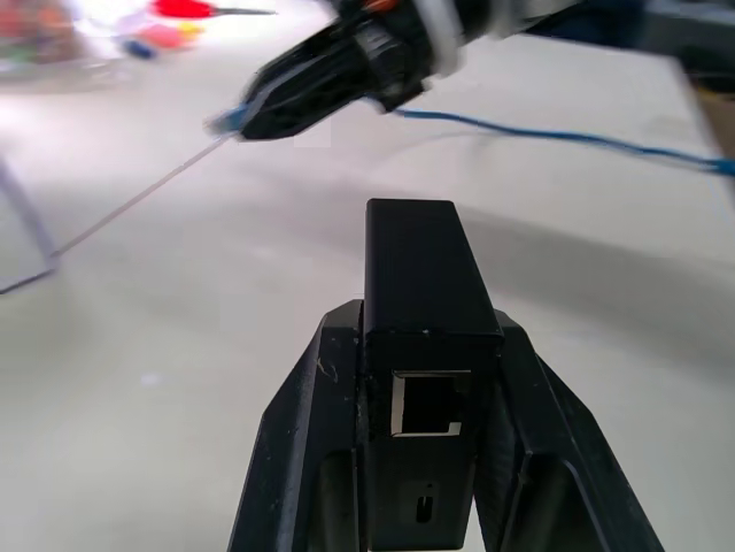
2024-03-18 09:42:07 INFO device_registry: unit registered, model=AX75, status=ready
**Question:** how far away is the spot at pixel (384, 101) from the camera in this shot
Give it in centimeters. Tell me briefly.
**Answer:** About 21 cm.

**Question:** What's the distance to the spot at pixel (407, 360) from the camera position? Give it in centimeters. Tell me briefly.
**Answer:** 7 cm from the camera.

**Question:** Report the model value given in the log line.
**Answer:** The model value in the log line is AX75.

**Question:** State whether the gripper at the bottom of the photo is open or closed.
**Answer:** Closed around a black object.

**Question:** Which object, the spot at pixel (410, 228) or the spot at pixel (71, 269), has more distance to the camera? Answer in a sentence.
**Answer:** The spot at pixel (71, 269) lies farther out.

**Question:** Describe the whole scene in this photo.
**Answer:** A black gripper at the bottom of the view holds a black, box-shaped device with a rectangular metal-lined port over a pale tabletop. Another dark robot arm reaches in from the top, with a blue cable near its tip and running off to the right. Blurry colourful items, including something red, sit at the upper left.

